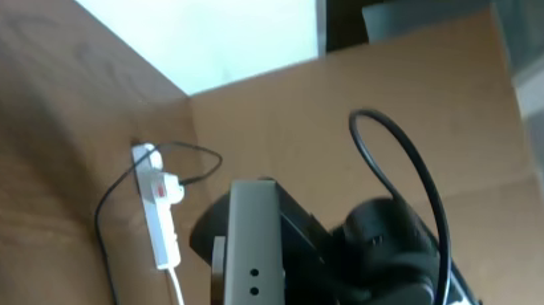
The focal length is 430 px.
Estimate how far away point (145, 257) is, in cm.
67.5
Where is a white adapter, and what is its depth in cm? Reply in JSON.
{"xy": [159, 187], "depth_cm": 69.2}
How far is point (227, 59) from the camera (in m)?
0.992
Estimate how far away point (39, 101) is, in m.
0.492
